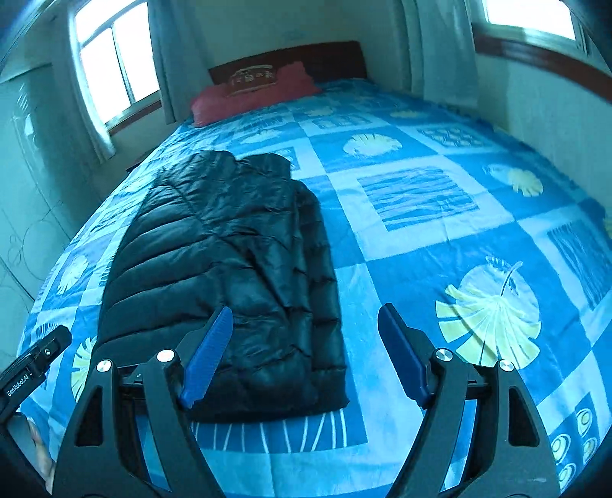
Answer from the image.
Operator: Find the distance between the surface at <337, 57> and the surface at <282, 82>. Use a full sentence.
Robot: The real-world distance between the surface at <337, 57> and the surface at <282, 82> is approximately 56.2 centimetres.
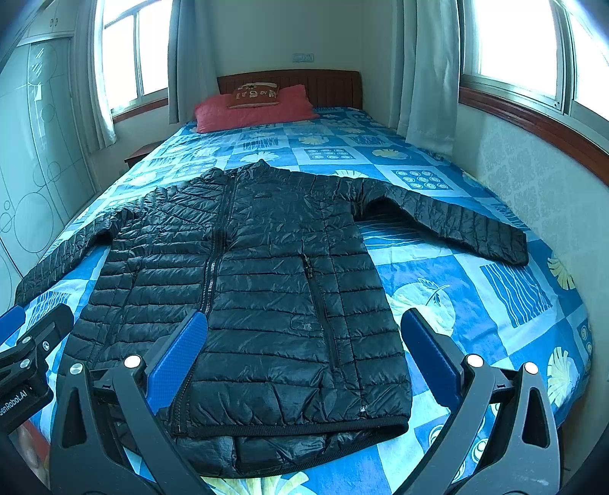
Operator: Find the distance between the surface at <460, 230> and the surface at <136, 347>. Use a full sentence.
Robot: The real-world distance between the surface at <460, 230> and the surface at <136, 347> is approximately 58.1 centimetres.
